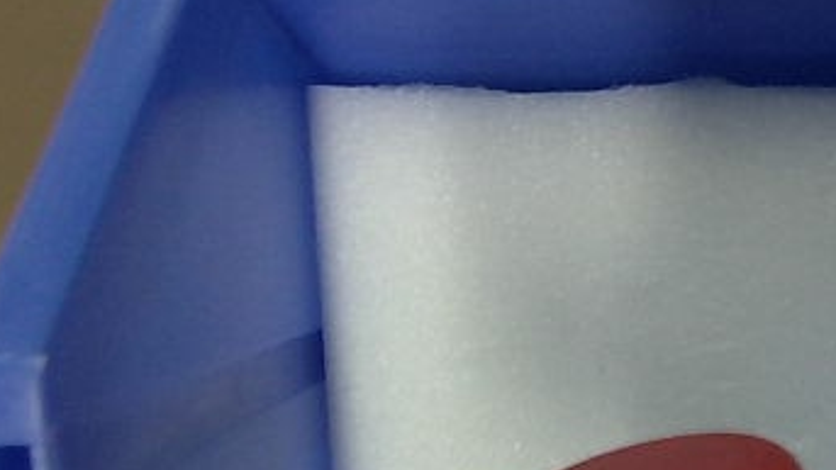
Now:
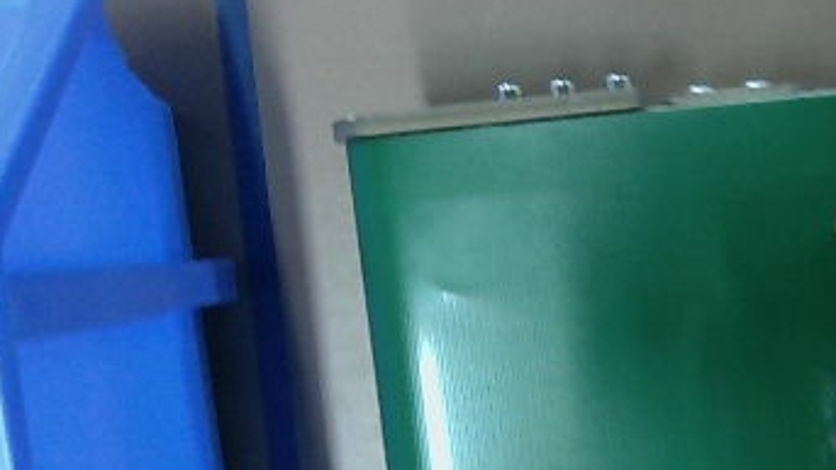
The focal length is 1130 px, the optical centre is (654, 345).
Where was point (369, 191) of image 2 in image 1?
out of view
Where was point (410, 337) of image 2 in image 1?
out of view
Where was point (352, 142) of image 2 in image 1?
out of view
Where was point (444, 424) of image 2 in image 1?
out of view
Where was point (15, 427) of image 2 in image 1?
out of view
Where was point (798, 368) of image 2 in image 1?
out of view
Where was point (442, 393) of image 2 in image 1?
out of view
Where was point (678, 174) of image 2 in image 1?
out of view
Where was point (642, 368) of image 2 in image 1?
out of view
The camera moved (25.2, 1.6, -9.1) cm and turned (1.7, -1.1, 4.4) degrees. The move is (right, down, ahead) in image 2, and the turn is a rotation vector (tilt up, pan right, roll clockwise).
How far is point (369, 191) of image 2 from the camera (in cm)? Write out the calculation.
In image 1: out of view, so can't triangulate
Estimated depth ~ 29.3 cm
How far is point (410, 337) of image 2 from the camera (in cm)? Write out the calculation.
In image 1: out of view, so can't triangulate
Estimated depth ~ 29.9 cm
